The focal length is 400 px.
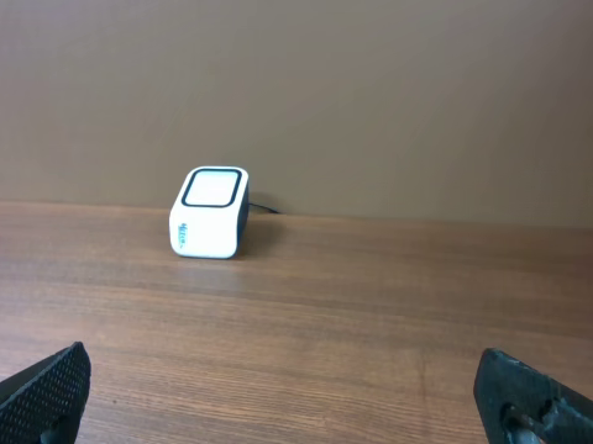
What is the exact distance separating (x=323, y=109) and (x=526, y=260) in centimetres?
33.6

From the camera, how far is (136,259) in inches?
20.46

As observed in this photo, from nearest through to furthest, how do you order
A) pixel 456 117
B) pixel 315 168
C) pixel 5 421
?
pixel 5 421 < pixel 456 117 < pixel 315 168

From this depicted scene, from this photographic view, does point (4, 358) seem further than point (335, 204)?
No

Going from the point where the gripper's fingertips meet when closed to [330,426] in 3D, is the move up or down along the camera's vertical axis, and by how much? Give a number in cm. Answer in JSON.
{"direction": "down", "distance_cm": 11.6}

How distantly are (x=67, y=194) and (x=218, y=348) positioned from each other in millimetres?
496

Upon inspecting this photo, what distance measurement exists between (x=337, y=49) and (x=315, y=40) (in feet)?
0.107

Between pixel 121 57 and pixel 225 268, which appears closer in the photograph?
pixel 225 268

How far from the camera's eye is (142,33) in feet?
1.845

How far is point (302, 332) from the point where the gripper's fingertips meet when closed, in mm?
305

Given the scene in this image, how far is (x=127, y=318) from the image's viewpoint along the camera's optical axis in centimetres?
40.9

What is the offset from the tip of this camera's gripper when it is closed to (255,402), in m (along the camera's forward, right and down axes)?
(0.220, -0.029, 0.108)

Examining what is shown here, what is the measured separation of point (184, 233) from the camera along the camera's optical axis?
510 millimetres

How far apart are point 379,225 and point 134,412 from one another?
0.424 m

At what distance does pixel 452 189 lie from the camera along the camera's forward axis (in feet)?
1.970

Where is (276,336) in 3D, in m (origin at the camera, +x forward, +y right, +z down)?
(0.387, -0.020, 0.110)

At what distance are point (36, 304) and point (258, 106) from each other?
382 millimetres

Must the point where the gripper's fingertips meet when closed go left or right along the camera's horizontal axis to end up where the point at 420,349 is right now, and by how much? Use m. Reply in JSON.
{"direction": "right", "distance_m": 0.117}

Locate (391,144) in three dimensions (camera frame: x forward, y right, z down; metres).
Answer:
(0.584, 0.136, -0.112)

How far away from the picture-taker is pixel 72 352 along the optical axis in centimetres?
8.7

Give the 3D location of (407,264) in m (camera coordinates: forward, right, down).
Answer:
(0.511, 0.139, 0.054)

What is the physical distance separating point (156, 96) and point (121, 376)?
42.1 cm

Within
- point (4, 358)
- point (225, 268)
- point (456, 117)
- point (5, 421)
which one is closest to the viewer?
point (5, 421)

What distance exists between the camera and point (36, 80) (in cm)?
61.4

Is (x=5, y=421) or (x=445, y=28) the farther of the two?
(x=445, y=28)

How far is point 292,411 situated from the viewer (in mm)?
308

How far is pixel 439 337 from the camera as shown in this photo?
0.387 m
